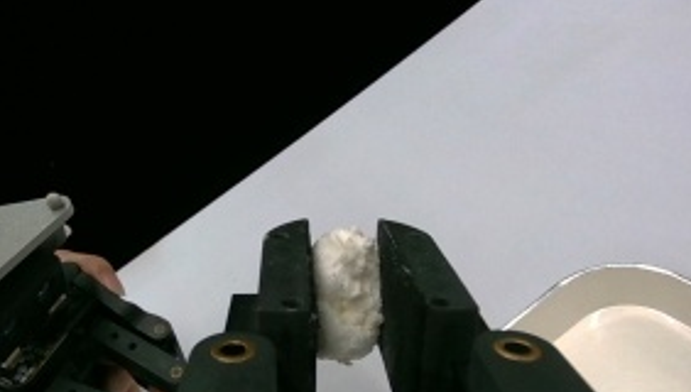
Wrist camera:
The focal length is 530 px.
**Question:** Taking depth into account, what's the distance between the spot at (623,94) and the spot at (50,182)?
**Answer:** about 40.6 inches

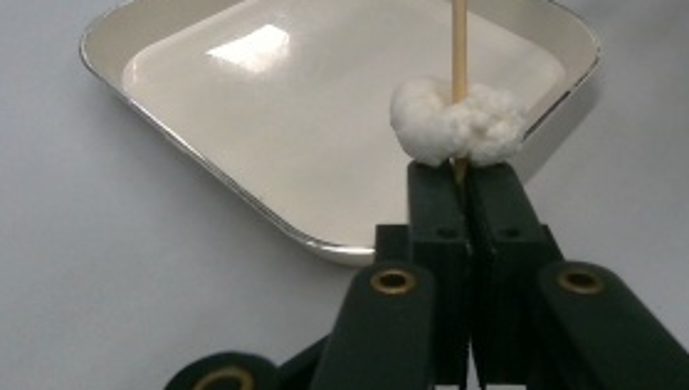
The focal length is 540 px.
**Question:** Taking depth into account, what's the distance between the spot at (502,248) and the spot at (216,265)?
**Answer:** about 4.0 inches

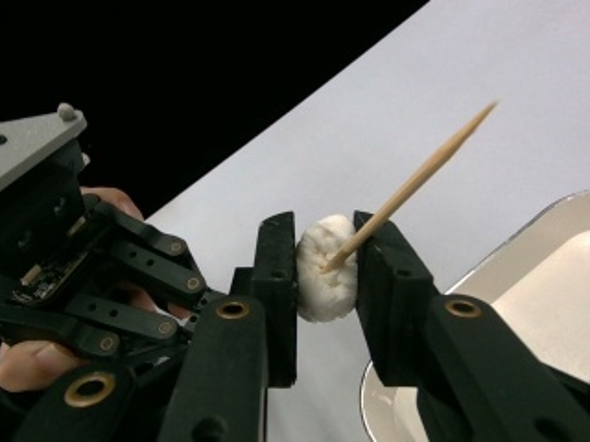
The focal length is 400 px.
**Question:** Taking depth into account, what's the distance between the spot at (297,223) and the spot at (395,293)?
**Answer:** about 9.3 inches

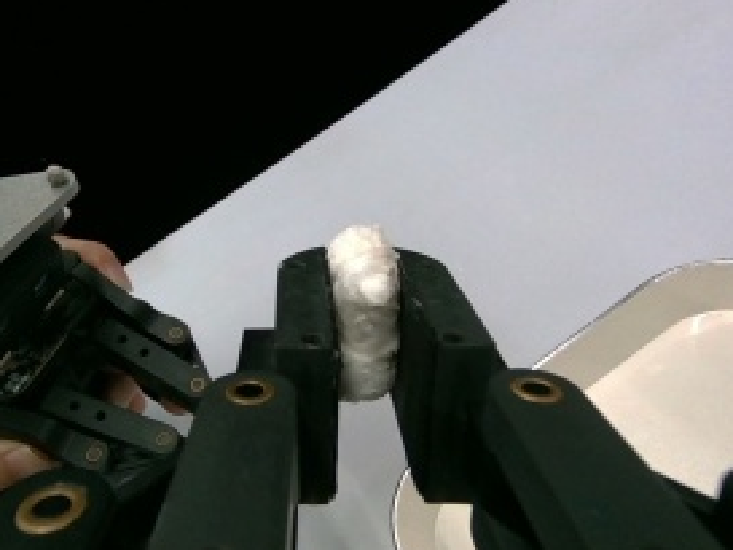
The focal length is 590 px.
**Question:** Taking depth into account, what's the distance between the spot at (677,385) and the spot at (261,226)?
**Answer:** about 11.7 inches

